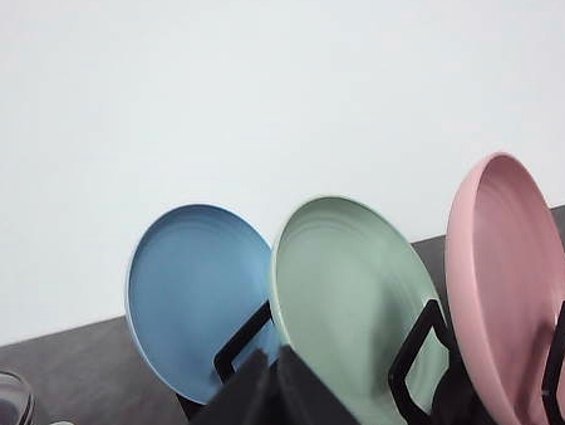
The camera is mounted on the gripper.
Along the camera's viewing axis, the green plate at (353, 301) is 49.1 centimetres out.
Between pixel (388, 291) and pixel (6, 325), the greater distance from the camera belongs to pixel (6, 325).
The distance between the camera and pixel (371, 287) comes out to 51.2 centimetres.
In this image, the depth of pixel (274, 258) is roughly 42.0 centimetres.
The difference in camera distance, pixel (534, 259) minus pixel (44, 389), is -27.4 centimetres.
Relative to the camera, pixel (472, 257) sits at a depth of 32.4 centimetres.
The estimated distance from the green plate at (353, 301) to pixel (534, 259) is 14.9 centimetres.
